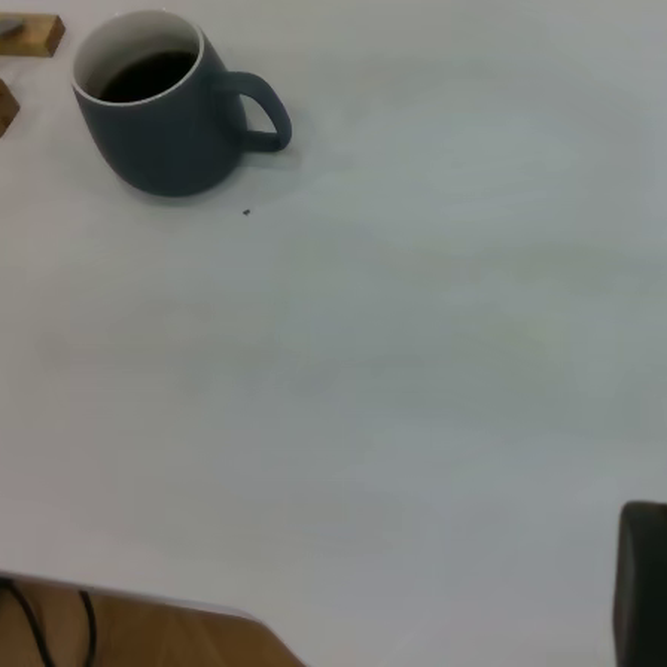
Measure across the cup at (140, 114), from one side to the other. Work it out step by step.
Physical span ≈ 9.5 cm
Edge pixels: (94, 141), (225, 68)
Span in the image = √((225 - 94)² + (141 - 68)²) = 150 px
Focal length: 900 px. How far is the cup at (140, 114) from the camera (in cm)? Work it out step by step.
Depth = focal length · physical span / span in the image = 900 · 9.5 / 150 = 57.0 cm
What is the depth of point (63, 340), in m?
0.555
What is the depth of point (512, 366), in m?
0.533
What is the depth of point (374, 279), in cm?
56.7
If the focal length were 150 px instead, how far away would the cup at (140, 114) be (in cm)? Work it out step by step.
Depth = focal length · physical span / span in the image = 150 · 9.5 / 150 = 9.5 cm
